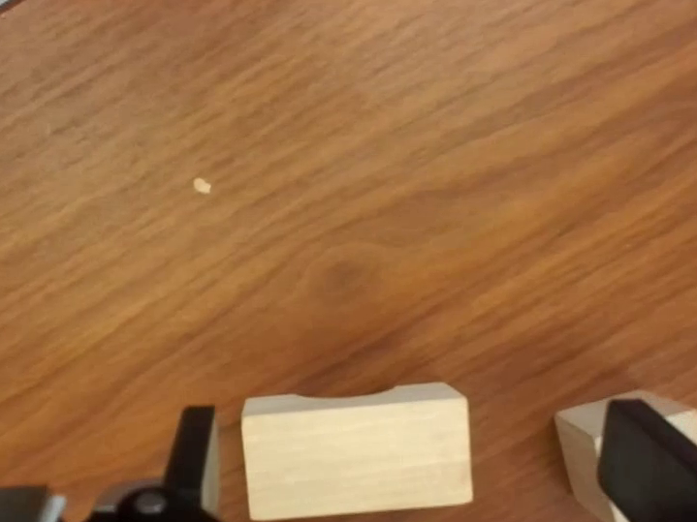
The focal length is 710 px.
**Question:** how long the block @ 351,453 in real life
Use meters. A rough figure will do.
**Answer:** around 0.06 meters

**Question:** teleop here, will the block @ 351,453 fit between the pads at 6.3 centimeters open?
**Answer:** yes

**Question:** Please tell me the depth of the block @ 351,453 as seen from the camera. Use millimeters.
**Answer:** around 190 millimeters

